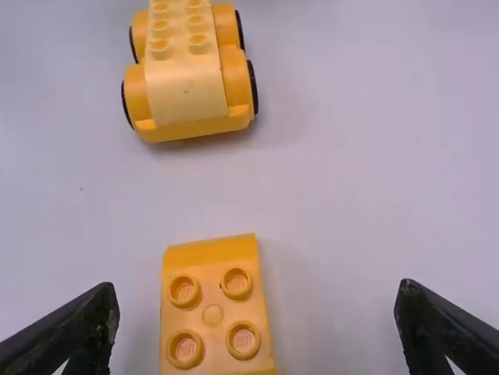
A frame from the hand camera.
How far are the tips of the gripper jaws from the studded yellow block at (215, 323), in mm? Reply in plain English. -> approx 14 millimetres
